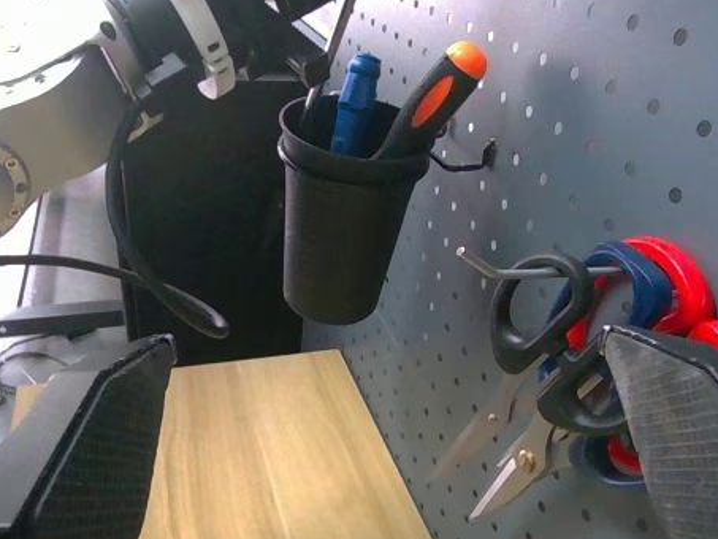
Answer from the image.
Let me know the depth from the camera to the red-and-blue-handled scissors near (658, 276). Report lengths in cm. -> 22 cm.
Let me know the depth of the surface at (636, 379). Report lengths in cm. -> 10 cm.
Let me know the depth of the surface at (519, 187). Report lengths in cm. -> 31 cm.
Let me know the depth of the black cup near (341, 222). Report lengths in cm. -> 34 cm.
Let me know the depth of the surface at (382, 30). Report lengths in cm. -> 46 cm.
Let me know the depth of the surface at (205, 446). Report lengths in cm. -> 48 cm.
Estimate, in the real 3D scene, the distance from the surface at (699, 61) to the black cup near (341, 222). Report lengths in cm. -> 18 cm.
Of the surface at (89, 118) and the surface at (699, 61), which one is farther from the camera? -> The surface at (89, 118).
